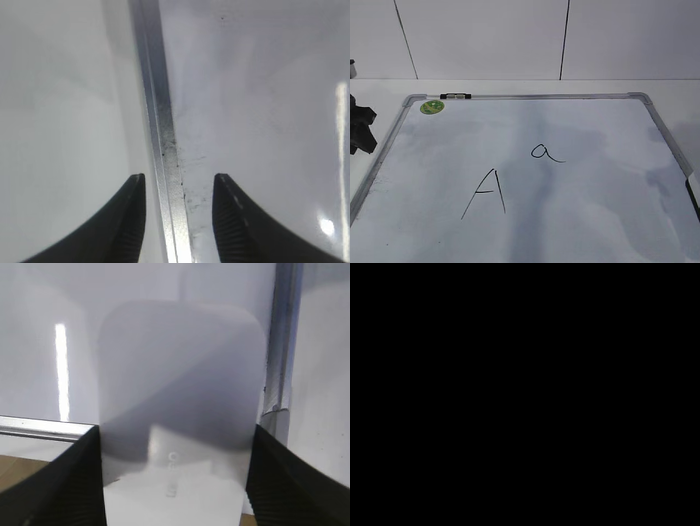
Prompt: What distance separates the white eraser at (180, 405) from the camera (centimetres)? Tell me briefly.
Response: The depth of the white eraser at (180, 405) is 10.2 centimeters.

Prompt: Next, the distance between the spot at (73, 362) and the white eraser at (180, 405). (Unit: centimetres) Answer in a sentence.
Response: A string stretched from the spot at (73, 362) to the white eraser at (180, 405) would measure 17.1 centimeters.

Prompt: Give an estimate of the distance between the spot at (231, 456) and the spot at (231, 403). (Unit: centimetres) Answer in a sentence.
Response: Measured in 3D, the distance from the spot at (231, 456) to the spot at (231, 403) is 2.2 centimeters.

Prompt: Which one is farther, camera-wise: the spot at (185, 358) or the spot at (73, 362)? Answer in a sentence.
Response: Comparing the spot at (185, 358) with the spot at (73, 362), the object at greater depth is the spot at (73, 362).

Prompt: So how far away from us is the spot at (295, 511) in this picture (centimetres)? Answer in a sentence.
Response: Relative to the camera, the spot at (295, 511) sits at a depth of 7.2 centimeters.

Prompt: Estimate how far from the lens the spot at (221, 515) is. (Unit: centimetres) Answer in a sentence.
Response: Measured from the camera, the spot at (221, 515) is 11.5 centimeters away.

